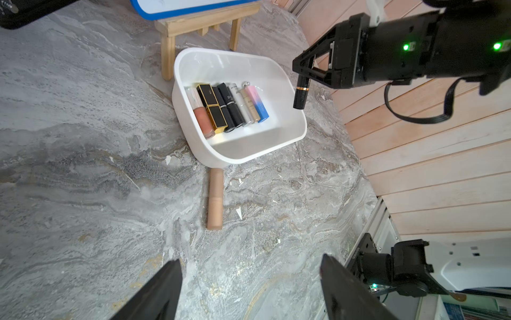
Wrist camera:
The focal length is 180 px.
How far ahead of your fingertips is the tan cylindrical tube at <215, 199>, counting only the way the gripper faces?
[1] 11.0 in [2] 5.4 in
2

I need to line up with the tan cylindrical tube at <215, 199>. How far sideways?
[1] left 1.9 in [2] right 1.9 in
1

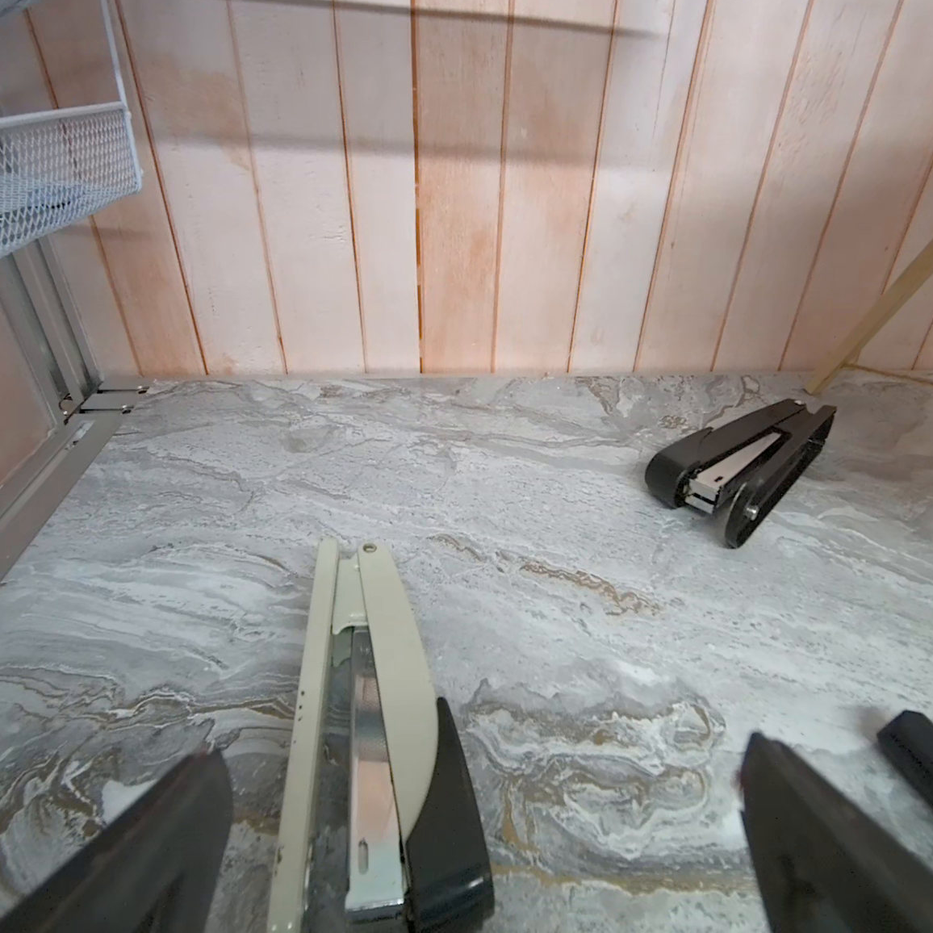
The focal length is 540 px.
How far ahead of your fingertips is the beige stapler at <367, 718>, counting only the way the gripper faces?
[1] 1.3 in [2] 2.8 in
2

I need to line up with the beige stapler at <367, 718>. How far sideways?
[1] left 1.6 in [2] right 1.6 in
1

